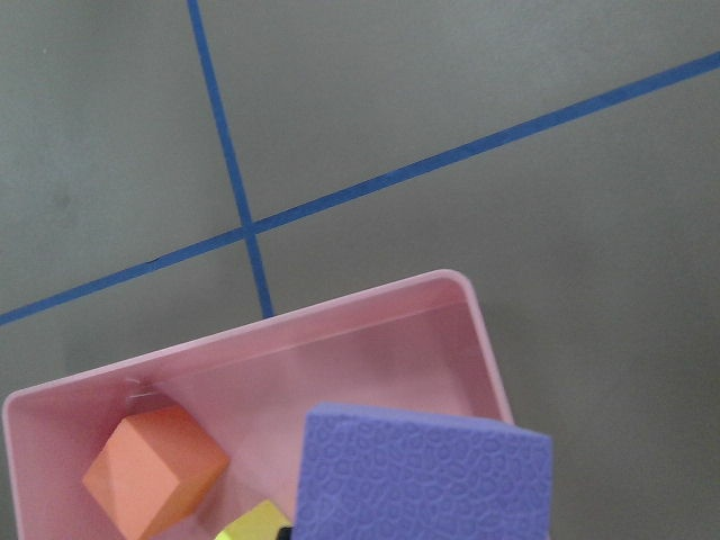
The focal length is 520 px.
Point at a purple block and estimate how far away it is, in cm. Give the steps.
Pixel: (388, 473)
Edge pixels: (300, 471), (550, 471)
Size in the image = 550 - 300 = 250 px
Physical size ≈ 5.6 cm
Distance from the camera = focal length × physical size / size in the image = 520 × 5.6 / 250 = 11.6 cm
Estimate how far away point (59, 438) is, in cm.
38.2
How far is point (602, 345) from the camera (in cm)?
32.8
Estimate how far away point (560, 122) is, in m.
0.35
